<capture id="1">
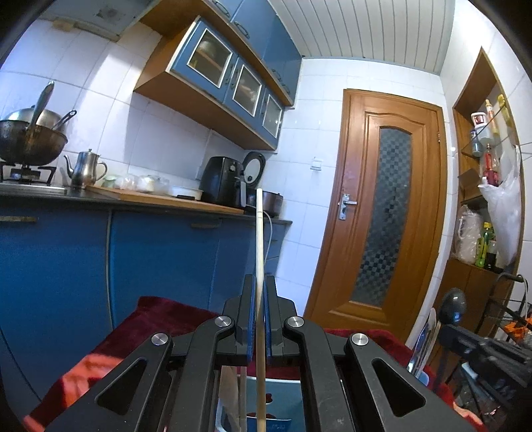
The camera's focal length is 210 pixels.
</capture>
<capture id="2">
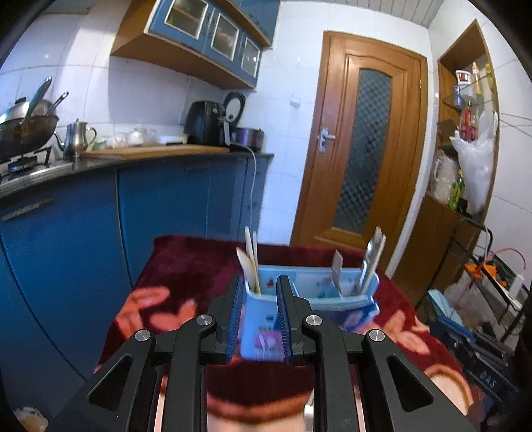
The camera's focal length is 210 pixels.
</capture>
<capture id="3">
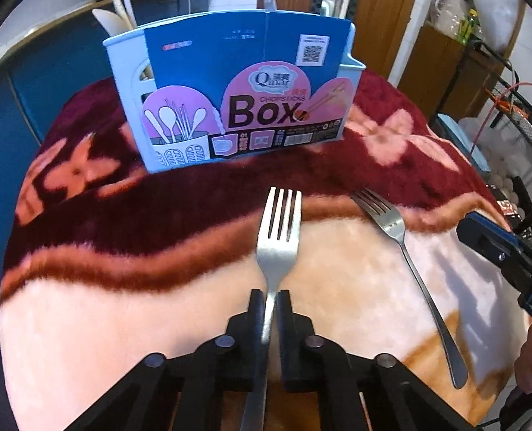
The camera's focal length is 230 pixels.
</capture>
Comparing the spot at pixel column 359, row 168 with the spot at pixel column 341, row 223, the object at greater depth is the spot at pixel column 359, row 168.
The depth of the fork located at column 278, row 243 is 133 millimetres.
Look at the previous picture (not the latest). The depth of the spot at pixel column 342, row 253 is 554 millimetres.
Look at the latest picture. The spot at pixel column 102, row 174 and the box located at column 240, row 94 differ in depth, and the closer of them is the box located at column 240, row 94.
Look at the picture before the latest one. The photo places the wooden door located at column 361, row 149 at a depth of 1264 millimetres.
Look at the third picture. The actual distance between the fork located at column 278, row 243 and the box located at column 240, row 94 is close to 96 millimetres.
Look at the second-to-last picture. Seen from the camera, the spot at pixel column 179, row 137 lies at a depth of 922 millimetres.
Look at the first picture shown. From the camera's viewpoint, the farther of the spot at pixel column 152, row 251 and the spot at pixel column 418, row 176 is the spot at pixel column 418, row 176.
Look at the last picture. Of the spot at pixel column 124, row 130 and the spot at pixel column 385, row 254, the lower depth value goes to the spot at pixel column 385, row 254.
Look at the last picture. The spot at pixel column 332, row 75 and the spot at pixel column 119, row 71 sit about 142 millimetres from each other.
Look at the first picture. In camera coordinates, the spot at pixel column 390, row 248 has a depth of 1187 millimetres.
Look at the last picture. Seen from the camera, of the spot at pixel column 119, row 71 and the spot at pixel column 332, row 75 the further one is the spot at pixel column 332, row 75.
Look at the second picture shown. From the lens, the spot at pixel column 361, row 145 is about 1252 millimetres away.
